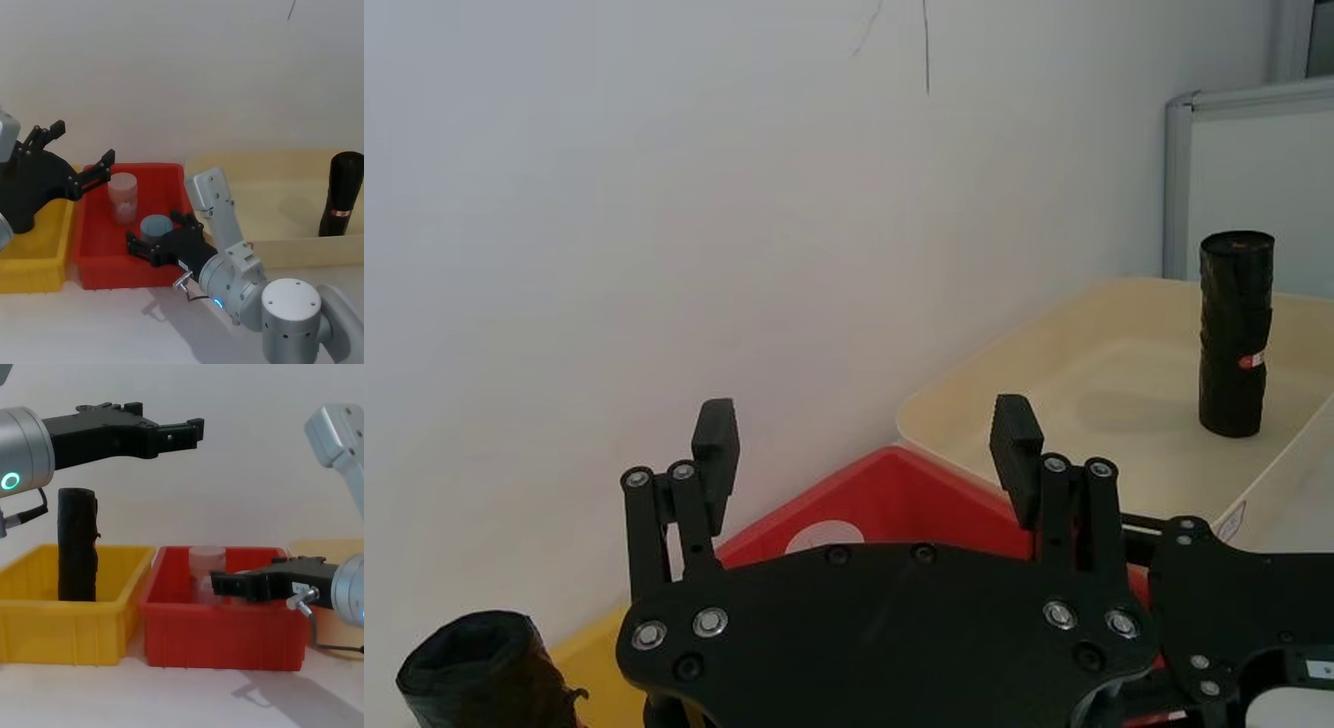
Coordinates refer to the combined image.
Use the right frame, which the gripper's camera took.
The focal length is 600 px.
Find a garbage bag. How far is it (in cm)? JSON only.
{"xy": [1237, 336], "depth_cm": 42.9}
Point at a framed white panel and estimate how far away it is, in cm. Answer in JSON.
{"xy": [1258, 167], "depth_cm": 68.9}
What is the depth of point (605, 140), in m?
0.352
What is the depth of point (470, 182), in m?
0.318
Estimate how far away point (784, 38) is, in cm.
40.1
